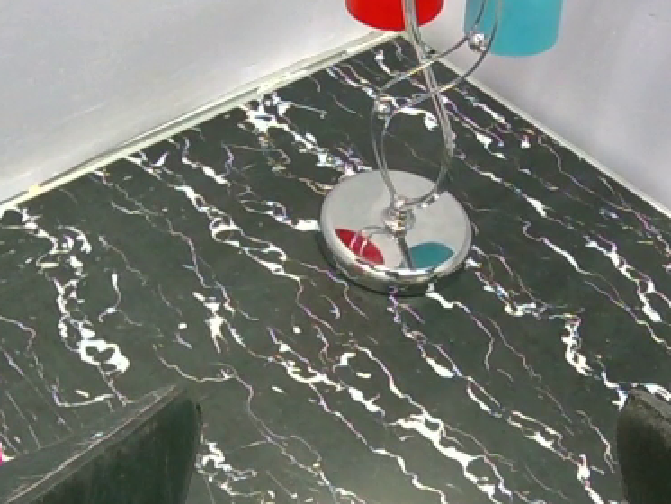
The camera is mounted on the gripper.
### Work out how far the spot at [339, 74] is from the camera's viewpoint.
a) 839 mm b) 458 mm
a) 839 mm

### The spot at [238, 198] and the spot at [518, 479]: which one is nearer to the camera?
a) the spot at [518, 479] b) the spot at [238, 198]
a) the spot at [518, 479]

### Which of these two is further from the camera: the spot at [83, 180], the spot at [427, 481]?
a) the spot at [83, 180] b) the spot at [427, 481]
a) the spot at [83, 180]

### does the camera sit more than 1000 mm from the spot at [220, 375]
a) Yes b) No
b) No

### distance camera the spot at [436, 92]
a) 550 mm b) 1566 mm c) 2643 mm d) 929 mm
a) 550 mm

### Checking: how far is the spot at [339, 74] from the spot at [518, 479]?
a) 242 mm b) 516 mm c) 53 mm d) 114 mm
b) 516 mm

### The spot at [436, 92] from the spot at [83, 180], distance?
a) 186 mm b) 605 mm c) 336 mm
c) 336 mm

